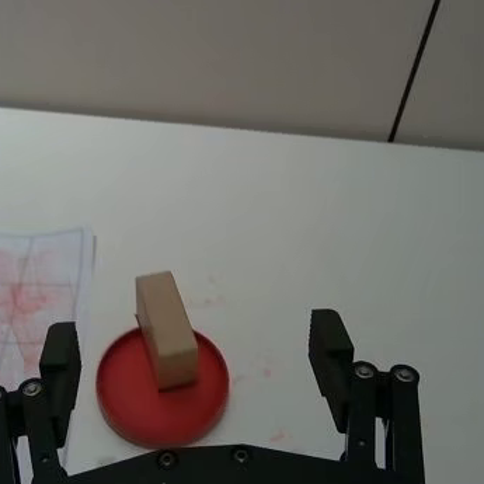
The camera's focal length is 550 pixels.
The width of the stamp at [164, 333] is 22 mm.
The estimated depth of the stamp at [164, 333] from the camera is 246 mm.
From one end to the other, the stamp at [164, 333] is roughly 54 mm.
